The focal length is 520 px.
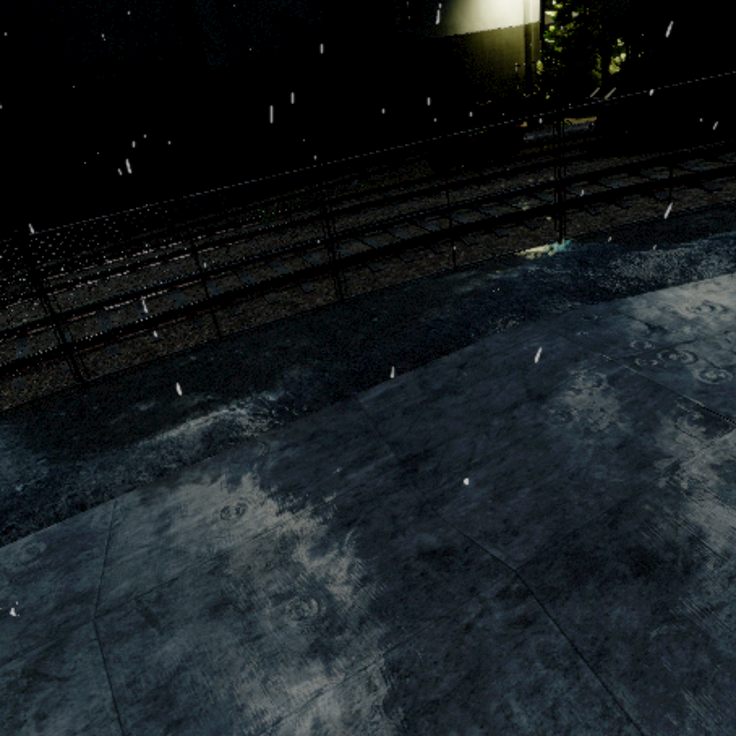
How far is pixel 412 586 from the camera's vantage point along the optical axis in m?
3.19

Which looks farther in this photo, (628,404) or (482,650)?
(628,404)

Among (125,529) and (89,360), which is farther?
(89,360)

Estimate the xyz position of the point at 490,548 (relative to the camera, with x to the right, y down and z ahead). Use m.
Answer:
(0.74, 1.11, 3.35)

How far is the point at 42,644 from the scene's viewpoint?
125 inches

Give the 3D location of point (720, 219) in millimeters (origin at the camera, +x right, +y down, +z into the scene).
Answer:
(5668, -2426, 8724)

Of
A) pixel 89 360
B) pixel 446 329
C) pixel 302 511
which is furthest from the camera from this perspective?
pixel 89 360

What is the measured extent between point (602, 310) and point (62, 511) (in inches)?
234

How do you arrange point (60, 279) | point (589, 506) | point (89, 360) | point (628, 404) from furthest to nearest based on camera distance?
1. point (60, 279)
2. point (89, 360)
3. point (628, 404)
4. point (589, 506)

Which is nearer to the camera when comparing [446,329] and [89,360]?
[446,329]

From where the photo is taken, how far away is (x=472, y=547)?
3376 millimetres

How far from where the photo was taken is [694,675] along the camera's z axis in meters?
2.57

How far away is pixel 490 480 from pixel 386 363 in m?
2.58

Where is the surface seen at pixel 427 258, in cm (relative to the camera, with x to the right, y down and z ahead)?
(103, -197, 925)

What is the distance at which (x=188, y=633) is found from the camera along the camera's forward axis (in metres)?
3.10

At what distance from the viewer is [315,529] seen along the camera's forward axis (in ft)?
12.1

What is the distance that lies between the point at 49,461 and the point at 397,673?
4.46 meters

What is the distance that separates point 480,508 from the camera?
366 cm

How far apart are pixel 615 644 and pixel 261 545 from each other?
7.06 feet

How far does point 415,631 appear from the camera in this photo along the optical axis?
9.61 ft

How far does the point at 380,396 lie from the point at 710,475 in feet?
8.69

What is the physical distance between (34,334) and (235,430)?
598 cm

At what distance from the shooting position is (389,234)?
11.2 meters
